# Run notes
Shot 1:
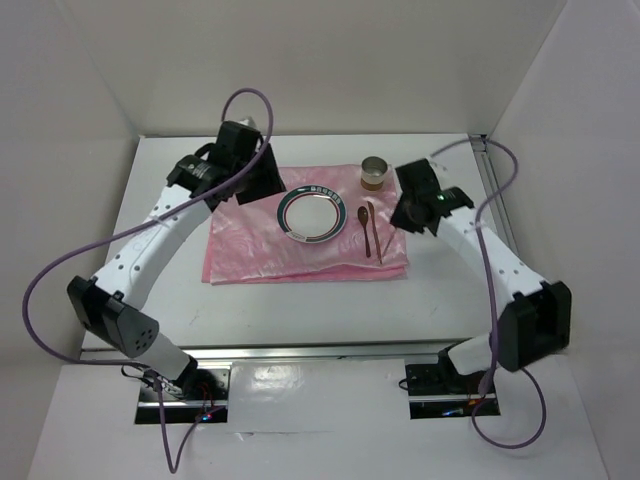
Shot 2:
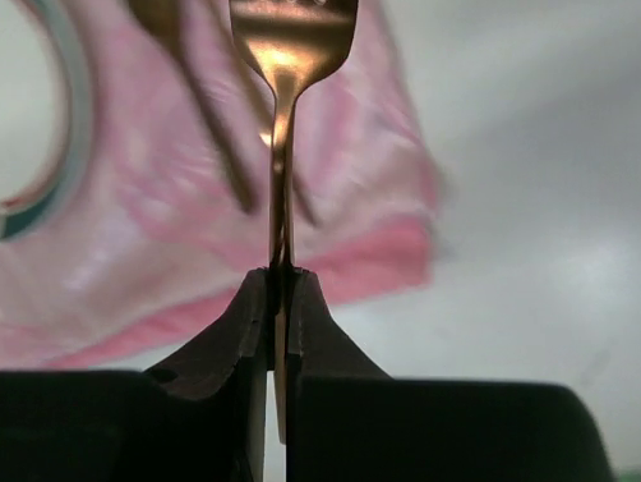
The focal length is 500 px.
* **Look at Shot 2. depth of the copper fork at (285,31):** 12 cm
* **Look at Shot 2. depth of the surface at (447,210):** 28 cm
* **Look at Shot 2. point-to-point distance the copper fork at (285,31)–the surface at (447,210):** 18 cm
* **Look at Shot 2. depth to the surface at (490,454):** 3 cm
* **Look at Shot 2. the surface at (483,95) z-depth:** 26 cm
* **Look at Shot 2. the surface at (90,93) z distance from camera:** 29 cm
